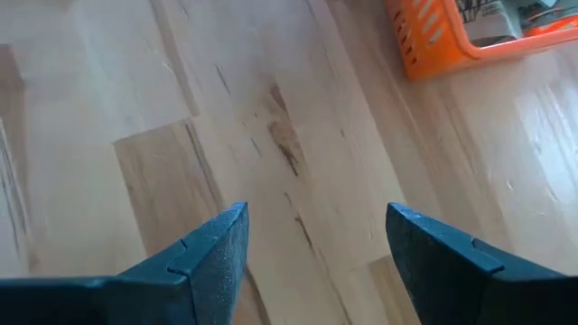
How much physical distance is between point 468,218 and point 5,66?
251 mm

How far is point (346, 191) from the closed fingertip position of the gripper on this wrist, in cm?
5.0

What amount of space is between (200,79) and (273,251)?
9.6 cm

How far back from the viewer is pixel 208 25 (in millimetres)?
159

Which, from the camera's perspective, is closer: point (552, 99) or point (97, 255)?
point (97, 255)

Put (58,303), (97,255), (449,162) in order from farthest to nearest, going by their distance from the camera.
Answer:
(449,162) > (97,255) > (58,303)

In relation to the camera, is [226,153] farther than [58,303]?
Yes

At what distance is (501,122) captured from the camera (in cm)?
17.3

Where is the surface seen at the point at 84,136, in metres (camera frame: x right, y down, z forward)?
(-0.102, -0.013, 0.143)

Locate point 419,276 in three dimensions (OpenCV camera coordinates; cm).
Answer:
(3.6, 3.2, 8.4)

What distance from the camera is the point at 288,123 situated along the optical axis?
6.18 inches

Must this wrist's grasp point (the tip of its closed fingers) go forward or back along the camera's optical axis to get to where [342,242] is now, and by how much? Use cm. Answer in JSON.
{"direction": "forward", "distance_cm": 4.2}

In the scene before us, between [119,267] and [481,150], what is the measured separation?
20.2 cm

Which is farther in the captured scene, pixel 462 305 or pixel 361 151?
pixel 361 151

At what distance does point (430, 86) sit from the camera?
0.560ft

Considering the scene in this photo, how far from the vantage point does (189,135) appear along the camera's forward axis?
0.491ft

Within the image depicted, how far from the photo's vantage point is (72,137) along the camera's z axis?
14.2 centimetres

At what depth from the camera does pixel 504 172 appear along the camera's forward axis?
0.17 meters

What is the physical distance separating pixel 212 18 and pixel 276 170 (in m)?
0.09

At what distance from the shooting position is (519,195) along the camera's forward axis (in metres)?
0.17

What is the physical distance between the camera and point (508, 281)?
0.06m

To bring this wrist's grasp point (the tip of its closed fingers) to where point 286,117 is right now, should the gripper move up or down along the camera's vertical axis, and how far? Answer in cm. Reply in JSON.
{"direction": "up", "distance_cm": 4.3}

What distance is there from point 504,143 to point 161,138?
19.2 cm

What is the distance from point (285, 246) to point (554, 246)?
154 mm

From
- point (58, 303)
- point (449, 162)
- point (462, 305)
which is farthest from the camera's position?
point (449, 162)

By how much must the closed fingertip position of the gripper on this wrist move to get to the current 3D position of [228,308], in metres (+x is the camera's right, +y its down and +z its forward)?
(-0.029, 0.023, -0.025)

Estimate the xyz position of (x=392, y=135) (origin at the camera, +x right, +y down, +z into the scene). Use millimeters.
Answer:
(55, -16, 163)
